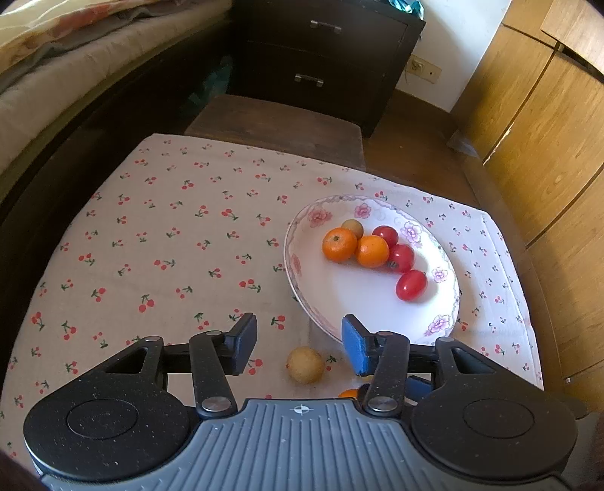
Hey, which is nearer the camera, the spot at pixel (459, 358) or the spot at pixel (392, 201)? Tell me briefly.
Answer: The spot at pixel (459, 358), by the look of it.
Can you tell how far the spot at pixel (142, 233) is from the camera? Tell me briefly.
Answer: It's about 9.7 inches away.
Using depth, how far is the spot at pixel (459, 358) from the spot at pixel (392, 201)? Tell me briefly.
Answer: They're about 12.6 inches apart.
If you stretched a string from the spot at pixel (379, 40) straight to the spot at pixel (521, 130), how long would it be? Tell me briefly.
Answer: Around 22.5 inches.
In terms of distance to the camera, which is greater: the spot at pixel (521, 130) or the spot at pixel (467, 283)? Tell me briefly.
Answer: It would be the spot at pixel (521, 130).
